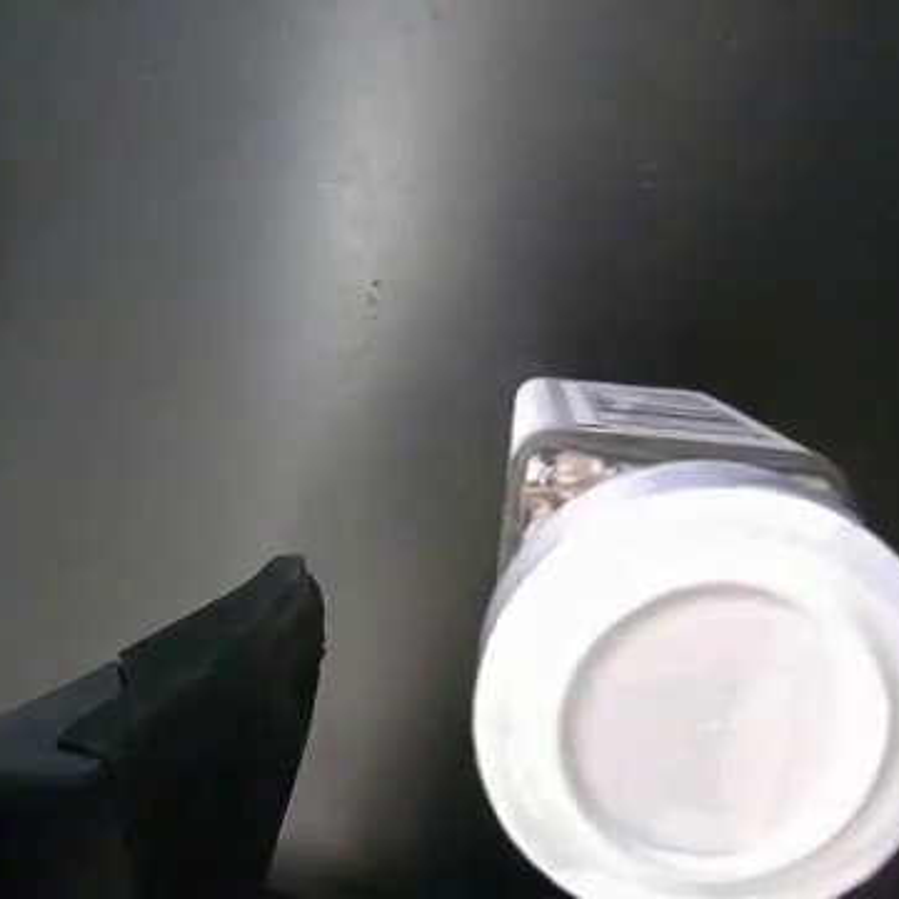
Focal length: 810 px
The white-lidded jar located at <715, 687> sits 0.038m from the gripper's fingertips.
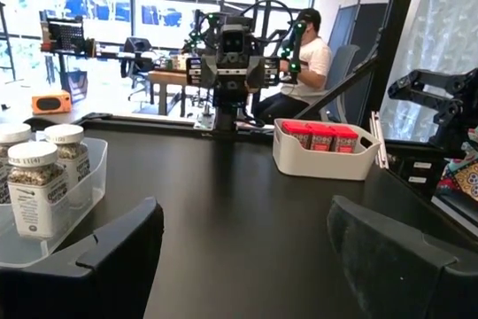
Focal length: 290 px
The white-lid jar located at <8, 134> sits 0.317m from the gripper's fingertips.
